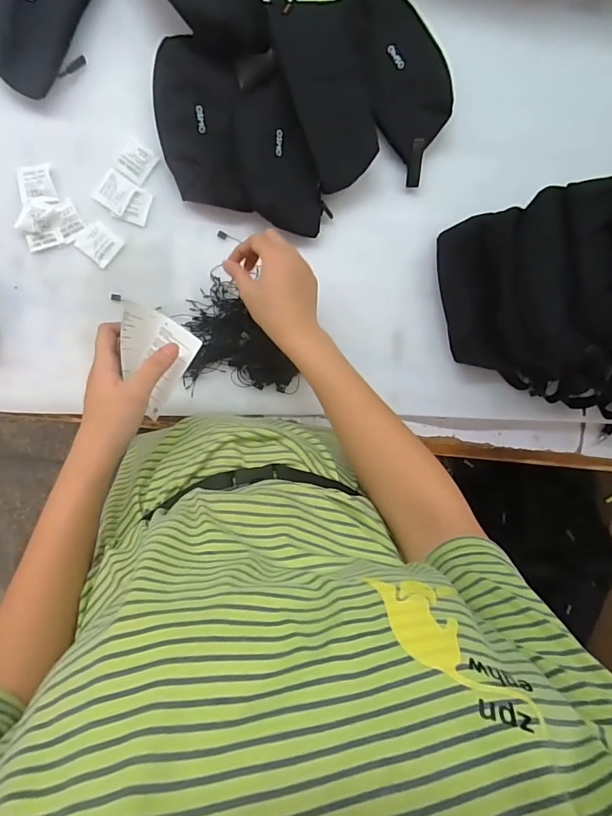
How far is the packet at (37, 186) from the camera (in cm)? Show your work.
Opposite edges: (18, 187), (53, 181)
Real span ~ 4.0 cm
Apparent span = sqrt((53 - 18)**2 + (187 - 181)**2) = 36 px
Focal length ~ 450 px
Depth = focal length * real span / apparent span = 450 * 4.0 / 36 = 50.0 cm
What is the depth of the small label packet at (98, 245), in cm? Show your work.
Opposite edges: (80, 230), (114, 258)
Real span ~ 5.1 cm
Apparent span = sqrt((114 - 80)**2 + (258 - 230)**2) = 44 px
Depth = focal length * real span / apparent span = 450 * 5.1 / 44 = 52.2 cm
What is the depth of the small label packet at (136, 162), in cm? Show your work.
Opposite edges: (120, 151), (151, 172)
Real span ~ 4.4 cm
Apparent span = sqrt((151 - 120)**2 + (172 - 151)**2) = 37 px
Depth = focal length * real span / apparent span = 450 * 4.4 / 37 = 53.5 cm
